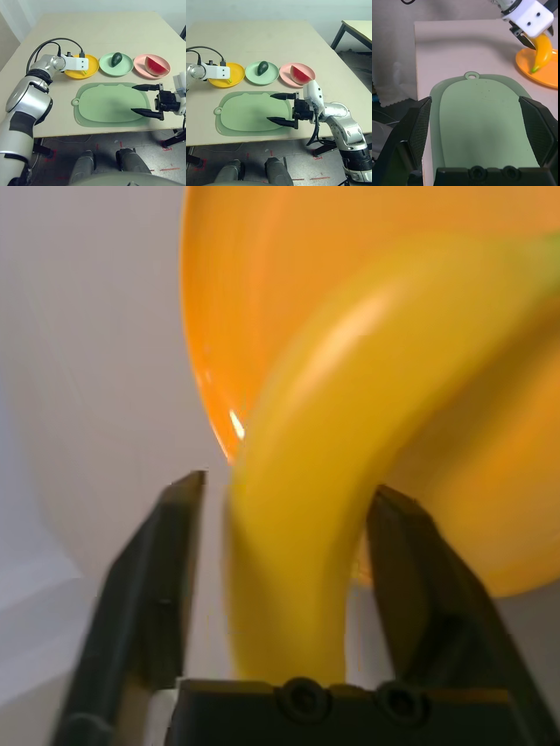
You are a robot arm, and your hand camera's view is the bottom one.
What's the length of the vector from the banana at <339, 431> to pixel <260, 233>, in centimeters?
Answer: I get 12.5 cm.
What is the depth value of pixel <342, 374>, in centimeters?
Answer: It's roughly 9.4 cm from the lens.
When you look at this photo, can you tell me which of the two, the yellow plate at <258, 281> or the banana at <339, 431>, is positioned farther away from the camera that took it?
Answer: The yellow plate sits farther back.
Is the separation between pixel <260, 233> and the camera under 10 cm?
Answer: no
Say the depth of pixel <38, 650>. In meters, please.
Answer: Around 0.677 m.
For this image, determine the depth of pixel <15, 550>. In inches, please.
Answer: Around 27.6 in.
